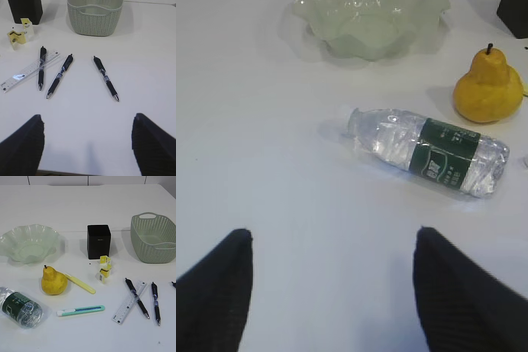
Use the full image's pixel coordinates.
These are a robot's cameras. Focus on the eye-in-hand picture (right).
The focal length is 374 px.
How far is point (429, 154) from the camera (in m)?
0.370
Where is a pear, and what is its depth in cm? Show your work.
Location: (487, 91)
Edge pixels: (466, 73), (518, 108)
Span in the image = √((518 - 466)² + (108 - 73)²) = 63 px
Actual span ≈ 7.0 cm
Depth = focal length × actual span / span in the image = 374 × 7.0 / 63 = 41.6 cm
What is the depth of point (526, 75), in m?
0.510
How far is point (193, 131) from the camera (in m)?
0.462
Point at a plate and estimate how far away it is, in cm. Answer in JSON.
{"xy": [371, 21], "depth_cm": 59.6}
